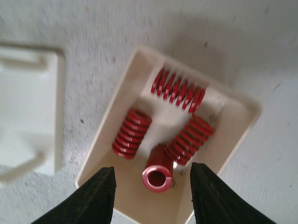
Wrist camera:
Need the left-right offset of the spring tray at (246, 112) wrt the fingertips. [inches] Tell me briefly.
About 3.3 inches to the right.

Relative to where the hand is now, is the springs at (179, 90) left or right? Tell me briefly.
Hmm, right.

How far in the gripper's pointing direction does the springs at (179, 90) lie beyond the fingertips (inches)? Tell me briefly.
Around 4.2 inches to go.

